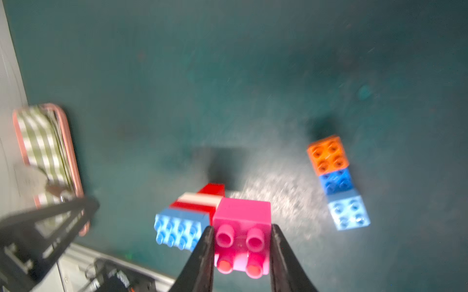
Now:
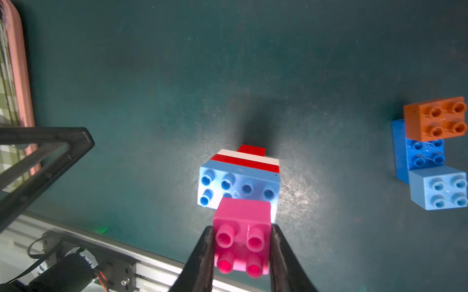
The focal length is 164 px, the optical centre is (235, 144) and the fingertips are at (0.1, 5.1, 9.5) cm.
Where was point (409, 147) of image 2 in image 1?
[320, 177]
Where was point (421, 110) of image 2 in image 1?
[311, 151]
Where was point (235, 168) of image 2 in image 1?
[181, 213]
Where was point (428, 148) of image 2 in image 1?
[334, 176]
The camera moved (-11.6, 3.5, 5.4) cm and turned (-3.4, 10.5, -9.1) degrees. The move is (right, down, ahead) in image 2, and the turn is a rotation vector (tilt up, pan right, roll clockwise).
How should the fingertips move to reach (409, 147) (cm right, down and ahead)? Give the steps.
In image 1: (320, 177)
Lens distortion: small
Without the rotation = (320, 177) rotated by (3.4, -10.5, 9.1) degrees = (279, 175)
Parallax in x = 279 - 409 = -130 px
Pixels from centre = 279 - 235 = 44 px
Depth = (focal length · move right - pixels from centre · move ahead) / parallax = (164 · (-11.6) - 44 · 5.4) / (-130) = (-1902.4 - 237.6) / (-130) = -2140 / (-130) = 16.5 cm
Right of the camera = (x - centre x) · depth / focal length = (409 - 235) · 16.5 / 164 = 17.5 cm
Down from the camera = (y - centre y) · depth / focal length = (147 - 144) · 16.5 / 164 = 0.3 cm
Offset = (right, down, depth) - fingertips = (17.5, 0.3, 16.5) - (0.1, 5.1, 9.5) = (17.4, -4.8, 7.0) cm
Would the fingertips close on that exact spot? no
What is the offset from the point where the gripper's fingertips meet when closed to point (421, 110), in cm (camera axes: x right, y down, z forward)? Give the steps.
In image 1: (311, 151)
Lens distortion: small
Without the rotation = (311, 151) rotated by (3.4, -10.5, 9.1) degrees = (276, 150)
Parallax in x = 276 - 421 = -145 px
Pixels from centre = 276 - 235 = 41 px
Depth = (focal length · move right - pixels from centre · move ahead) / parallax = (164 · (-11.6) - 41 · 5.4) / (-145) = (-1902.4 - 221.4) / (-145) = -2123.8 / (-145) = 14.6 cm
Right of the camera ≈ 16.6 cm
Down from the camera ≈ -2.8 cm
Offset = (right, down, depth) - fingertips = (16.6, -2.8, 14.6) - (0.1, 5.1, 9.5) = (16.5, -7.9, 5.1) cm
Would the fingertips close on that exact spot? no
